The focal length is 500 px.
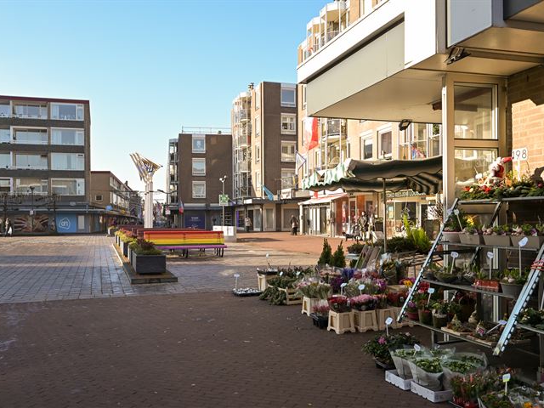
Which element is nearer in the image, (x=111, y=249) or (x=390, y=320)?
(x=390, y=320)

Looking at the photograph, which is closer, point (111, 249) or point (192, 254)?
point (192, 254)

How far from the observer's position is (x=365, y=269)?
350 inches

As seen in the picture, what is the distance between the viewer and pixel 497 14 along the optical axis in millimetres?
4716

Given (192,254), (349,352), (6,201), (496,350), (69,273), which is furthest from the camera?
(6,201)

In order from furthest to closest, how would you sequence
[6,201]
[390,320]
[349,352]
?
1. [6,201]
2. [349,352]
3. [390,320]

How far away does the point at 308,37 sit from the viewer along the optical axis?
3733cm

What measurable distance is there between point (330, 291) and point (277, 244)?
21.7m

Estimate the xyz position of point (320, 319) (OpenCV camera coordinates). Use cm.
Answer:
(72, 173, 747)

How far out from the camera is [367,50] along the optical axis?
706cm

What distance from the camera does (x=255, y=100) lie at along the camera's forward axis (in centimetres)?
5816

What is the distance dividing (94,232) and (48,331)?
59409mm

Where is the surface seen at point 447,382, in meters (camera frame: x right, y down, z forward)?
(1.62, 1.65, 4.63)

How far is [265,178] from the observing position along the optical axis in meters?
55.3

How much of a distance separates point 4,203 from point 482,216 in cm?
5681

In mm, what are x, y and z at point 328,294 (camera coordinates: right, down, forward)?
(912, 1463, 8050)

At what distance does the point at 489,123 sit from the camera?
662cm

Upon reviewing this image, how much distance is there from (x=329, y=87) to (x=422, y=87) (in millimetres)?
1580

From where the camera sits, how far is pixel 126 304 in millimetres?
9703

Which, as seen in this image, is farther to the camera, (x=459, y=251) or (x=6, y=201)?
(x=6, y=201)

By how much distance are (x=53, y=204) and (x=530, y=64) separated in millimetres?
59506

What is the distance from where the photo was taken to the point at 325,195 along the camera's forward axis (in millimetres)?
39152

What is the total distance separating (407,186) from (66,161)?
57.5 meters
